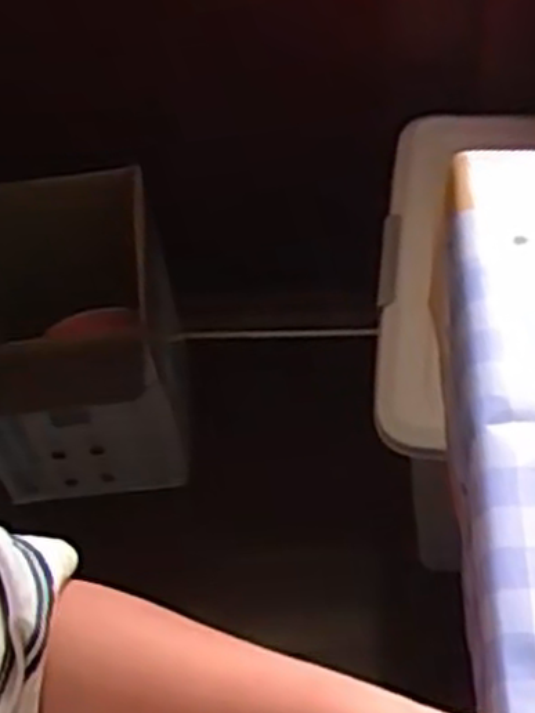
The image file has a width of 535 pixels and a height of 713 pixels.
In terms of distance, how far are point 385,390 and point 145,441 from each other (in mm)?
395

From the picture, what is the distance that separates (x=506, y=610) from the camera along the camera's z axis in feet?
1.49

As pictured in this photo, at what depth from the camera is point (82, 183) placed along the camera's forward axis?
3.938 feet

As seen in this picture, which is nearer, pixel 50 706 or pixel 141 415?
pixel 50 706

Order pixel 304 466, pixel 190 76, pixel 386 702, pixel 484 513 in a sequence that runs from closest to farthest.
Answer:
1. pixel 386 702
2. pixel 484 513
3. pixel 190 76
4. pixel 304 466

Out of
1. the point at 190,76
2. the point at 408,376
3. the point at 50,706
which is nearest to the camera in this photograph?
the point at 50,706

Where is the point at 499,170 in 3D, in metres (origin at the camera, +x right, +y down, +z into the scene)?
(0.136, -0.108, 0.616)

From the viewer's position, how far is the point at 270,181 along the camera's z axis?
128.1 cm

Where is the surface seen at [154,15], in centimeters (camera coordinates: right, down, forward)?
(-11.2, -33.7, 108.5)

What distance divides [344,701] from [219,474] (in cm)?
99.8

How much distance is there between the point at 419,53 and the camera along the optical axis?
3.673 feet

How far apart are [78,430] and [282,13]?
50.7 cm

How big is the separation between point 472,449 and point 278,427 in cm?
86.7

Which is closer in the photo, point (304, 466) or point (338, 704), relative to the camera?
point (338, 704)

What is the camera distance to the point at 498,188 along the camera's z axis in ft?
1.99

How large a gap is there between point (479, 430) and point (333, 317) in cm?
94.4

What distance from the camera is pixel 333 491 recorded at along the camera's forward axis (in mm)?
1306

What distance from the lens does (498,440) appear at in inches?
19.85

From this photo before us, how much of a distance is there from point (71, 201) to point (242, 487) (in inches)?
16.34

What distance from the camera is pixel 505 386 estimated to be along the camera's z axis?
52.5 centimetres

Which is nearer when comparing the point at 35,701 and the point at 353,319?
the point at 35,701

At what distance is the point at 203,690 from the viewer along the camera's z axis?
37.3cm

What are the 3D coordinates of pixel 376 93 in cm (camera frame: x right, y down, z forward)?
(12.1, -28.6, 116.9)
